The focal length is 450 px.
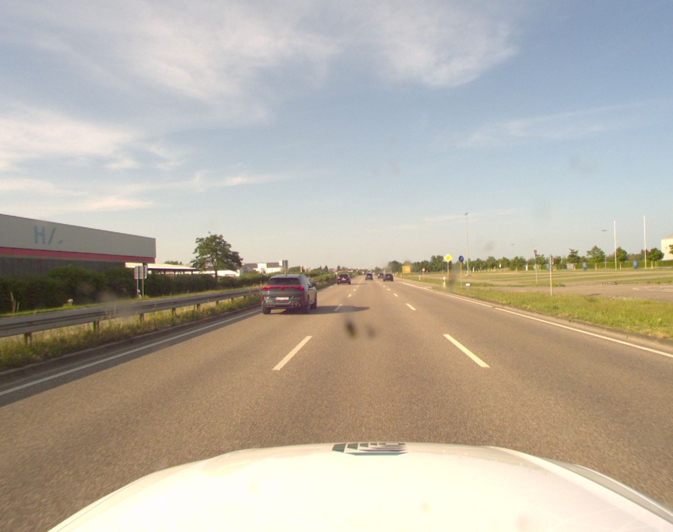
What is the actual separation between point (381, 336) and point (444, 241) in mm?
27778

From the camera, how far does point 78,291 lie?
1791 inches

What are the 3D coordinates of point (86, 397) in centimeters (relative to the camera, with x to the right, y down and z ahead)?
(-319, 168, 593)

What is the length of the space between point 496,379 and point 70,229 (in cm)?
6482

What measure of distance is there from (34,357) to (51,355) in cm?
35

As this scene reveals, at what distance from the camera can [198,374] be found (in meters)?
7.11

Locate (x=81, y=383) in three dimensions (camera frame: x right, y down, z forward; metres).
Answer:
(-3.71, 1.71, 6.77)

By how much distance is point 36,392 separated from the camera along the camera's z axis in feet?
20.3

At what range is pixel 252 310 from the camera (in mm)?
19852

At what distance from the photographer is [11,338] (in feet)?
26.6

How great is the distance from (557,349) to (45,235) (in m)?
60.8

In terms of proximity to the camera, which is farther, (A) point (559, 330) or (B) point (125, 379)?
(A) point (559, 330)

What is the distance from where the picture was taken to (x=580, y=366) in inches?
270

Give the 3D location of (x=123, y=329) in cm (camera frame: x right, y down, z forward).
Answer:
(-484, 145, 1055)

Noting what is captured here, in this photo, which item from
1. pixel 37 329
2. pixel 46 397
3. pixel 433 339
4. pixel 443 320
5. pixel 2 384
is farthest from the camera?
pixel 443 320

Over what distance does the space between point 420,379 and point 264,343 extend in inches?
189

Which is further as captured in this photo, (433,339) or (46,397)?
(433,339)

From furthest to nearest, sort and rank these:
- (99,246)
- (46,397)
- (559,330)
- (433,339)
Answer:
(99,246)
(559,330)
(433,339)
(46,397)

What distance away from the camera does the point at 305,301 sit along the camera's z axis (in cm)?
1711

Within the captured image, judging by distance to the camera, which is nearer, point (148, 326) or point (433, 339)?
point (433, 339)

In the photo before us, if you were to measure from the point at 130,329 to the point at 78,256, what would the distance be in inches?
2282

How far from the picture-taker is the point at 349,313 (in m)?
17.4

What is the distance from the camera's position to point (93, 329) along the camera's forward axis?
9905 mm
